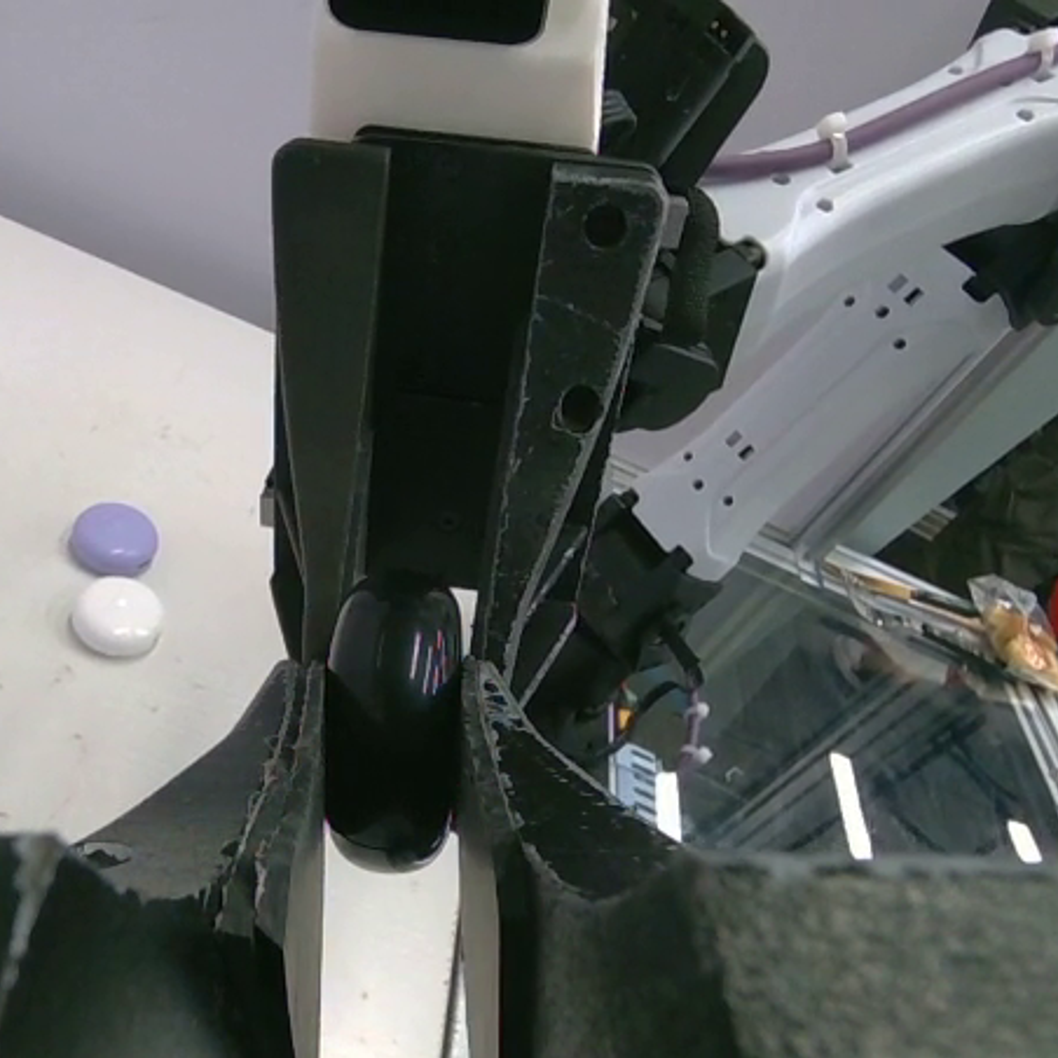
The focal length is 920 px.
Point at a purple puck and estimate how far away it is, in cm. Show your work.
Location: (111, 539)
Endpoints: (71, 539), (157, 539)
Size in the image = 157 − 71 = 86 px
Actual size ≈ 4.9 cm
Distance from the camera = focal length × actual size / size in the image = 920 × 4.9 / 86 = 52.4 cm
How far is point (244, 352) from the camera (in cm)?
74.5
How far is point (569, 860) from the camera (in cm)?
7.2
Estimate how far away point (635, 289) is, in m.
0.166
